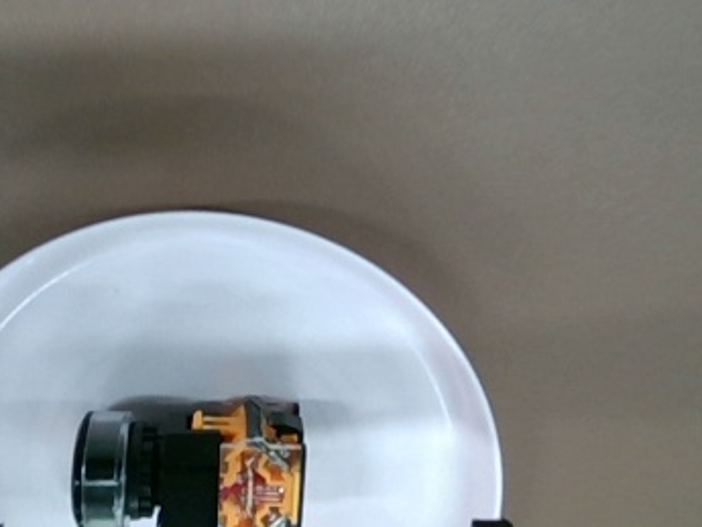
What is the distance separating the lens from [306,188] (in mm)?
232

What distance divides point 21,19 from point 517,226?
6.09 inches

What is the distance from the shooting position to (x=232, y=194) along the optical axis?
9.11 inches

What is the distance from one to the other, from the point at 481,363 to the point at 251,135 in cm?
10.2

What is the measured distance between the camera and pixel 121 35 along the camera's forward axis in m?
0.213

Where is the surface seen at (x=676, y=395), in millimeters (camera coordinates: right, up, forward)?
(104, -43, 262)

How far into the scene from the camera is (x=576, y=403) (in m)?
0.260

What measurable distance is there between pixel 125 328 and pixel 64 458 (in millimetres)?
51

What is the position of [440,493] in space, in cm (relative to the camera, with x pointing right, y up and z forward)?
(2.9, -7.5, 26.1)

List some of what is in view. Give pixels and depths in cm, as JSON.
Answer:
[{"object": "orange switch", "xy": [194, 475], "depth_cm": 22.5}, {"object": "white plate", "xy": [23, 348], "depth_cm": 23.3}]

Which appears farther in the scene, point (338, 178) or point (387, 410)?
point (387, 410)

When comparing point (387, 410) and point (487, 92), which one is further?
point (387, 410)

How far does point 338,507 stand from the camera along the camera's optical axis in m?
0.262

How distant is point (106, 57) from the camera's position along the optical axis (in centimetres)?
21.5

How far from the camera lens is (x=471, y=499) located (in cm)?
25.7

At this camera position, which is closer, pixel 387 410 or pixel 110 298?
pixel 110 298

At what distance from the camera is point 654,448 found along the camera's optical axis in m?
0.268

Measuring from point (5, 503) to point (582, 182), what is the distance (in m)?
0.208
